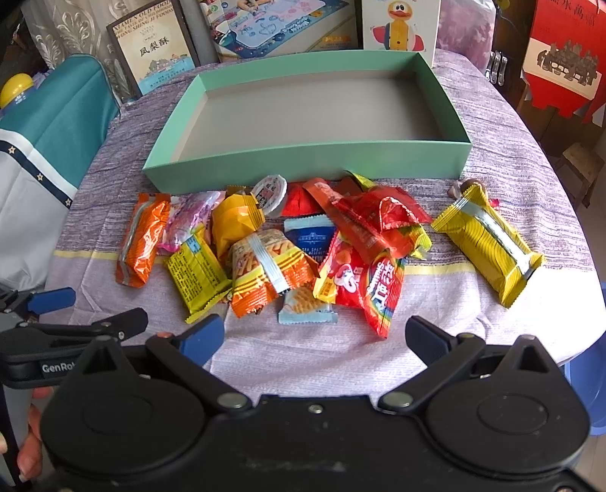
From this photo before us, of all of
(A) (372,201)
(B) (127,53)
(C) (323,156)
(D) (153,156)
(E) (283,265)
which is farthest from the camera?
(B) (127,53)

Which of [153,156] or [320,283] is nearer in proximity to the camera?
[320,283]

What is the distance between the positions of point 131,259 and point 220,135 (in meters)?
0.222

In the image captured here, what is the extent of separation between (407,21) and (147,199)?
0.512m

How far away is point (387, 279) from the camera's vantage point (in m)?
0.240

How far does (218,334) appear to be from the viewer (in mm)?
116

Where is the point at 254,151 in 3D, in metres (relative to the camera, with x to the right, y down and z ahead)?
(-0.061, -0.100, 0.272)

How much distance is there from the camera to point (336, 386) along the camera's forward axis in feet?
0.684

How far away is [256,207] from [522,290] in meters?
0.272

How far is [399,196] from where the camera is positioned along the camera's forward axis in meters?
0.256

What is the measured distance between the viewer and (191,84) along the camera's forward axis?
0.379 metres

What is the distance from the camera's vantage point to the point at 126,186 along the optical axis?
0.367m

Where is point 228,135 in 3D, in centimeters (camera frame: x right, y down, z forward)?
(-12.5, -16.7, 37.5)

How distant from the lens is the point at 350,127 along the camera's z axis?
35.1 cm

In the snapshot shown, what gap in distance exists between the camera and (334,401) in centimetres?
5.6

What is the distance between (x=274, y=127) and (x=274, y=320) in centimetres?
26.5

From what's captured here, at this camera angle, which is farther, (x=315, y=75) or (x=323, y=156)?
(x=315, y=75)

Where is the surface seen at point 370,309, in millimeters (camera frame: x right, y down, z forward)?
(46, 48, 221)

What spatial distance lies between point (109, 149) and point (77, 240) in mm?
222

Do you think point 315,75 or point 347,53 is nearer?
point 347,53

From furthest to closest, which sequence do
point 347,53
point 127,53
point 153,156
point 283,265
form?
point 127,53 > point 347,53 > point 153,156 > point 283,265

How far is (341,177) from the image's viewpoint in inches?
12.17

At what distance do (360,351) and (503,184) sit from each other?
26.7cm
